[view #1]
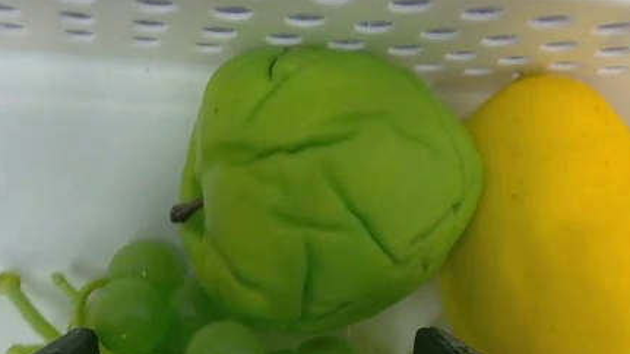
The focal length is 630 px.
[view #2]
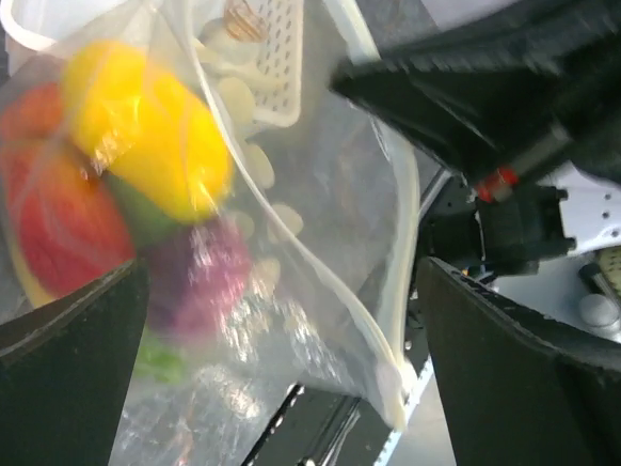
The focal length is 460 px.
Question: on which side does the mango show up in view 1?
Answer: right

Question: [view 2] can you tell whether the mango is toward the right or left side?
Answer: left

